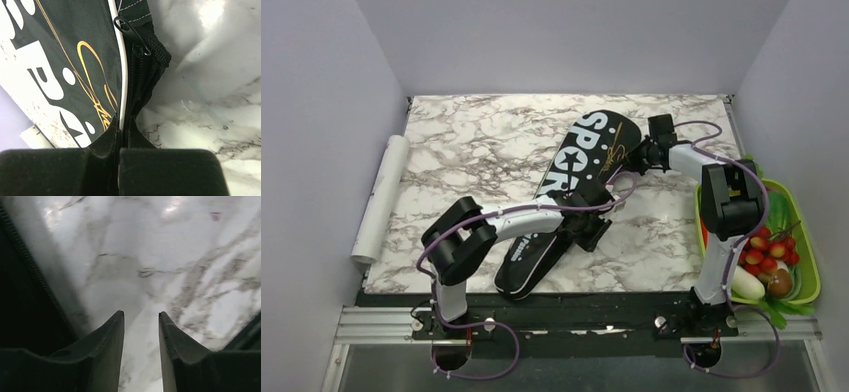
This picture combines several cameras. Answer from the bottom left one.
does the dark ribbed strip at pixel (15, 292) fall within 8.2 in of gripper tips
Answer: yes
